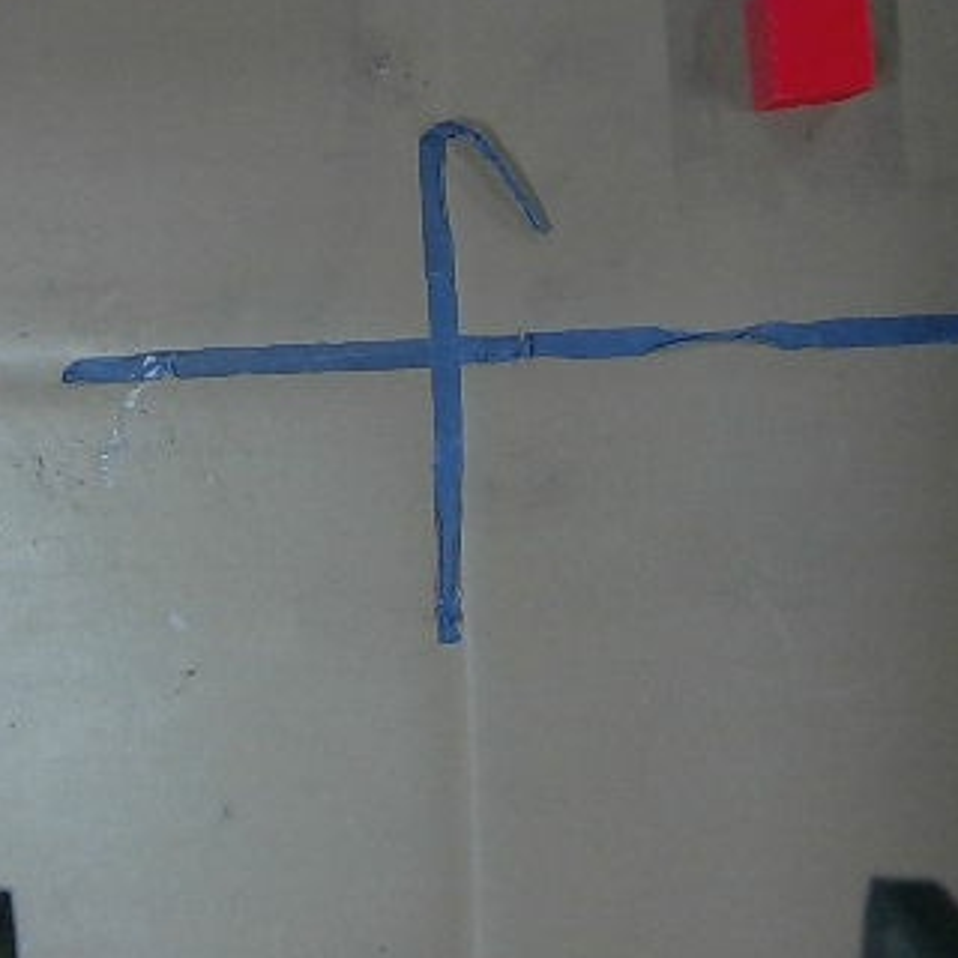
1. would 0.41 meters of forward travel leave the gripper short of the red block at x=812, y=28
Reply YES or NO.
NO
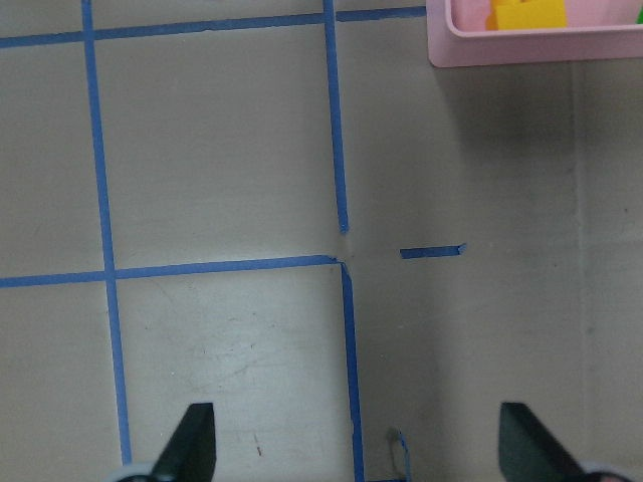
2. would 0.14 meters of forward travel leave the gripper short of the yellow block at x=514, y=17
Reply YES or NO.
YES
